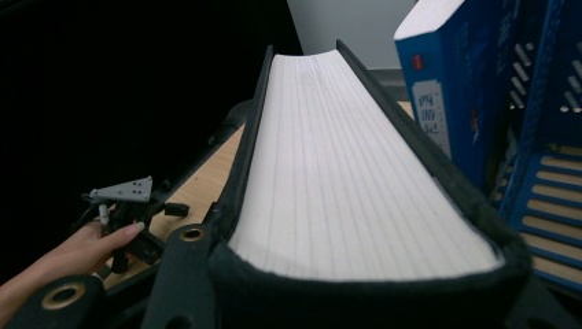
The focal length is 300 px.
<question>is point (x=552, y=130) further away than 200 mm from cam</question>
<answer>yep</answer>
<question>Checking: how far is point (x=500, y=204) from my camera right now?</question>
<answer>31.1 cm</answer>
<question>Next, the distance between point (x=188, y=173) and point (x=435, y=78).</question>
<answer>170.4 cm</answer>
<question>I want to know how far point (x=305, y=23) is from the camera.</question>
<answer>177.9 cm</answer>
